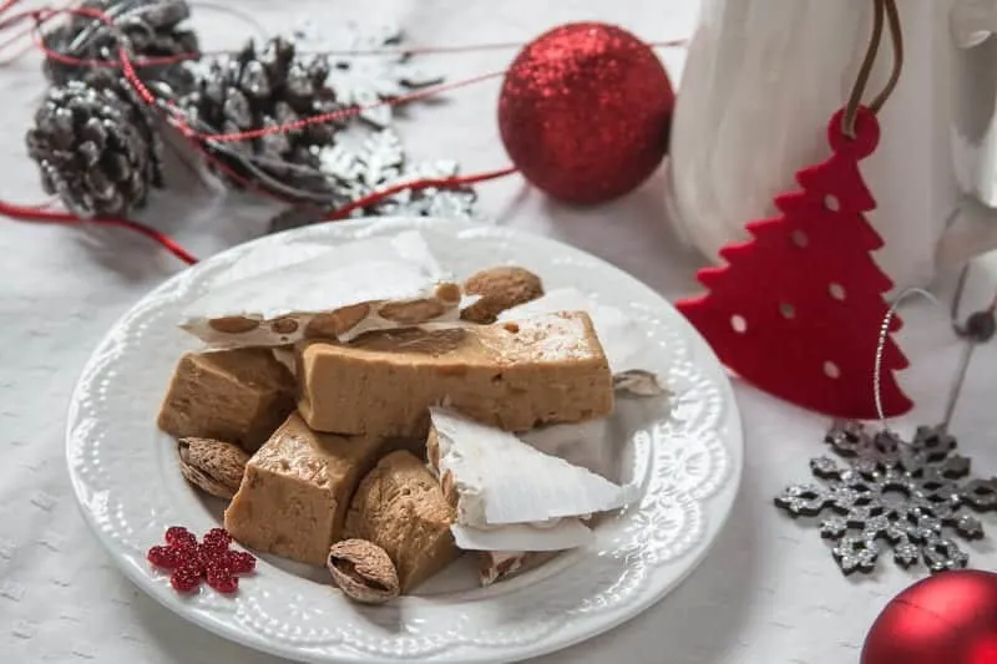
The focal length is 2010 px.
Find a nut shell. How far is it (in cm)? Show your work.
Pixel: (500, 292)
Opposite edges: (461, 312), (539, 277)
Span in pixels = √((539 − 461)² + (312 − 277)²) = 85 px
Physical span ≈ 3.2 cm
Distance = focal length × physical span ÷ span in pixels = 2010 × 3.2 ÷ 85 = 75.7 cm
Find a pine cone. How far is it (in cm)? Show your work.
Pixel: (264, 107)
Opposite edges: (219, 57), (327, 193)
Span in pixels = √((327 − 219)² + (193 − 57)²) = 174 px
Physical span ≈ 7.4 cm
Distance = focal length × physical span ÷ span in pixels = 2010 × 7.4 ÷ 174 = 85.5 cm
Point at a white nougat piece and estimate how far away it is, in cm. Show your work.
Pixel: (323, 293)
Opposite edges: (183, 313), (455, 283)
Span in pixels = √((455 − 183)² + (313 − 283)²) = 274 px
Physical span ≈ 9.6 cm
Distance = focal length × physical span ÷ span in pixels = 2010 × 9.6 ÷ 274 = 70.4 cm
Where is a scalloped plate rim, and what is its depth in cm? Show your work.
Pixel: (480, 655)
Opposite edges: (66, 461), (739, 461)
Span in pixels = 739 − 66 = 673 px
Physical span ≈ 22.1 cm
Distance = focal length × physical span ÷ span in pixels = 2010 × 22.1 ÷ 673 = 66.0 cm
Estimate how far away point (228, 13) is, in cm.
98.4
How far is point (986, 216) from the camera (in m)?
0.766
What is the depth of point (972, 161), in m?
0.759
